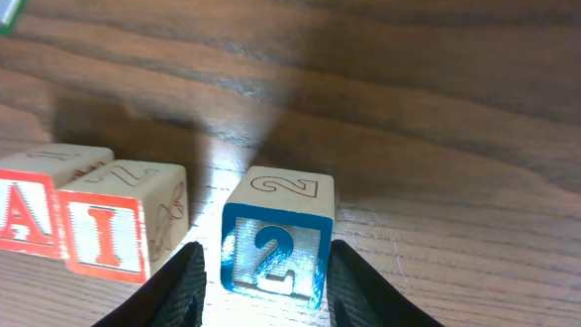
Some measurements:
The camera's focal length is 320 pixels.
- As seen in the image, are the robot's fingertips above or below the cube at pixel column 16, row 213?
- below
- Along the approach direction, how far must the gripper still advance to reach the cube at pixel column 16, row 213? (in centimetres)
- 1.2 centimetres
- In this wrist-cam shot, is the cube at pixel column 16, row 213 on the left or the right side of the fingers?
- left
